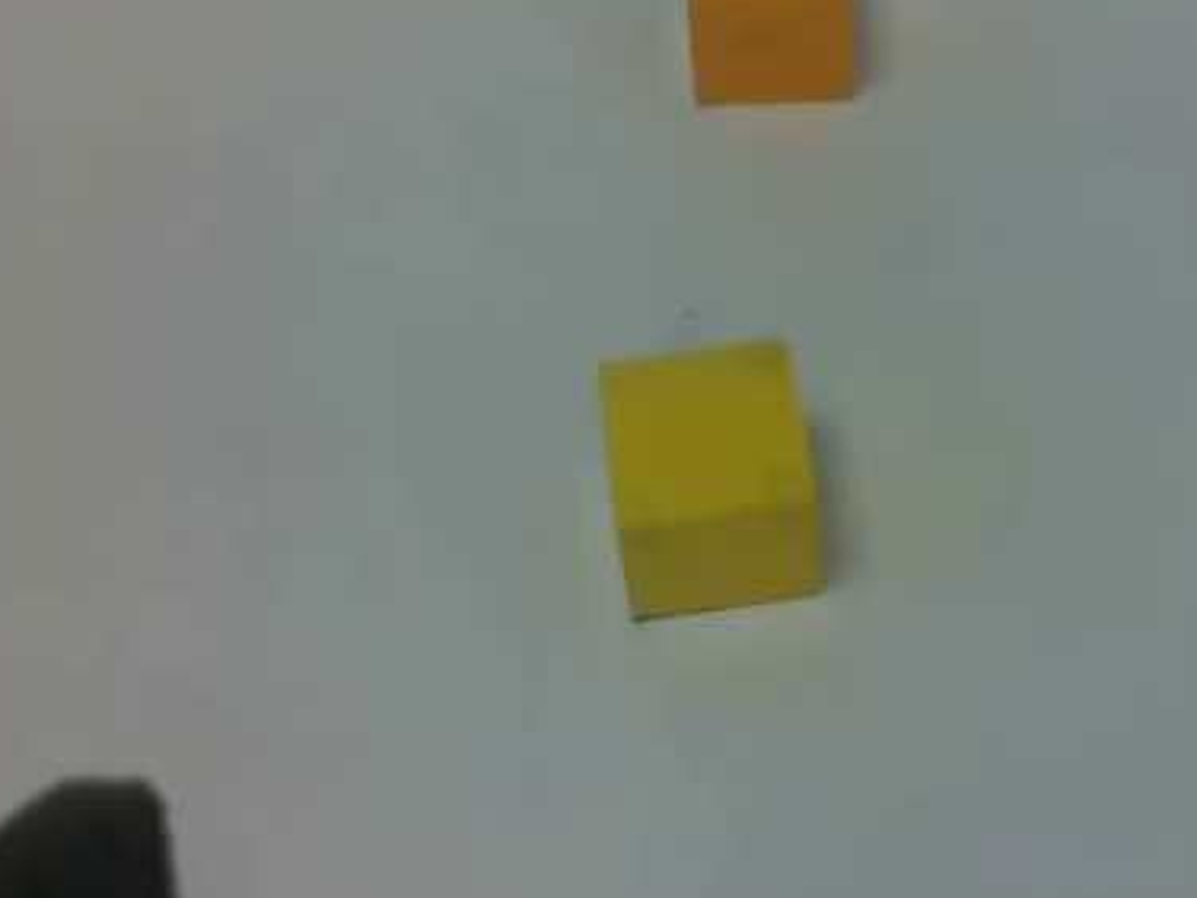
Question: How wide do my fingers need to spread to hold the yellow cube seen at (708, 456)? Round it. Don't use digits.
Answer: four centimetres

Question: Could you estimate how far the yellow cube seen at (708, 456) is from the camera? Round it. Don't use digits.
Answer: thirty-eight centimetres

